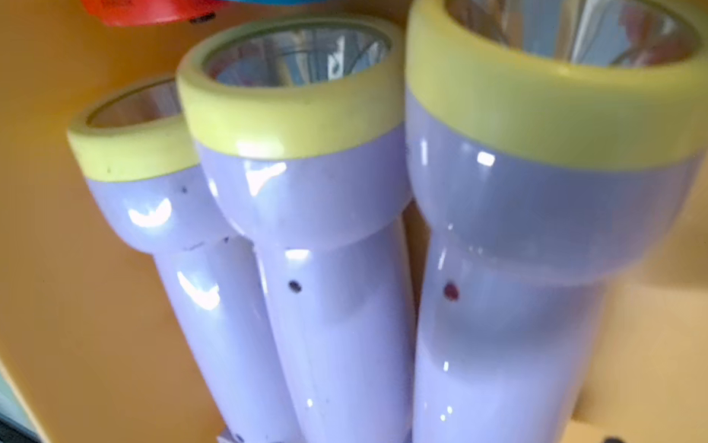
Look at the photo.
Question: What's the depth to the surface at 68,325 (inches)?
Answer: The depth is 6.2 in.

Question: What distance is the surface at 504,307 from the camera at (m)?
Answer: Estimated at 0.083 m.

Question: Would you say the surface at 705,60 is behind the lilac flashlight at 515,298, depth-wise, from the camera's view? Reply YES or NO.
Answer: NO

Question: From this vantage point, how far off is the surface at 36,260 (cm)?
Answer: It's 14.8 cm away.

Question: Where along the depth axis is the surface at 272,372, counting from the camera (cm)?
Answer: Its depth is about 16.5 cm.

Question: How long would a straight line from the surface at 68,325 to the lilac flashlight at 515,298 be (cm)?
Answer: That's roughly 12.9 cm.

